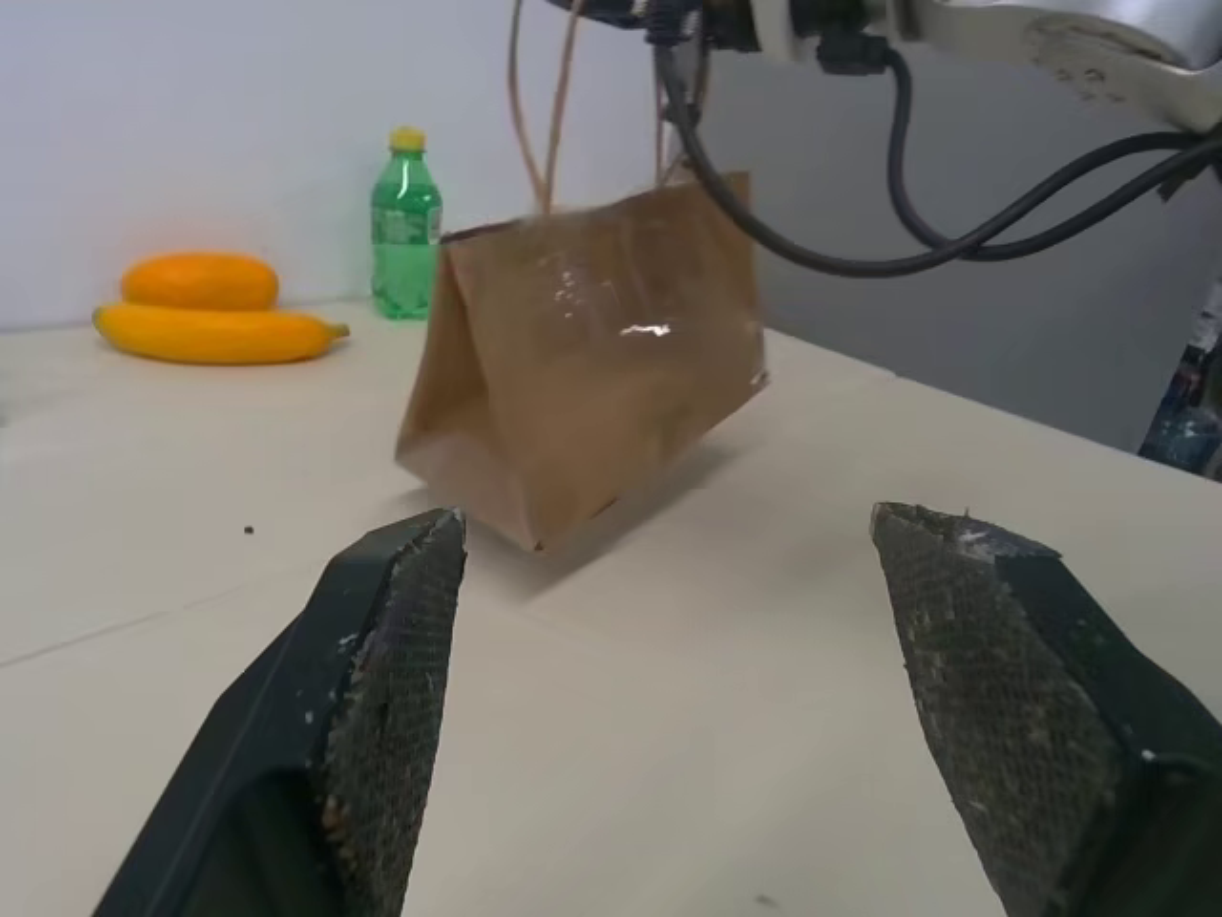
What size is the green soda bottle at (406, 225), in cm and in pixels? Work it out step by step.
Physical span: about 16.4 cm
Edges: (406, 128), (406, 318)
Span in the image = 318 - 128 = 190 px
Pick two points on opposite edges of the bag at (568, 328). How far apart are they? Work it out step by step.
Physical span: about 12.7 cm
Edges: (543, 217), (610, 506)
Span in the image = sqrt((610 - 543)^2 + (506 - 217)^2) = 297 px
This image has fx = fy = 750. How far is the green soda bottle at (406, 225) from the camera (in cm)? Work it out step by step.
Distance = focal length * physical span / span in the image = 750 * 16.4 / 190 = 64.7 cm
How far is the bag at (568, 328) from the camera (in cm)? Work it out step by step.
Distance = focal length * physical span / span in the image = 750 * 12.7 / 297 = 32.1 cm
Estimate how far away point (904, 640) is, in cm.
9.5
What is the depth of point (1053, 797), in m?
0.06
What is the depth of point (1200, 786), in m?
0.06
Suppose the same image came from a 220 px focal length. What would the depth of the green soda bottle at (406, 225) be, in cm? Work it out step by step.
Distance = focal length * physical span / span in the image = 220 * 16.4 / 190 = 19.0 cm
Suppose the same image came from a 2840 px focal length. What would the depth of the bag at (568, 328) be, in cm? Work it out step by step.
Distance = focal length * physical span / span in the image = 2840 * 12.7 / 297 = 121.4 cm
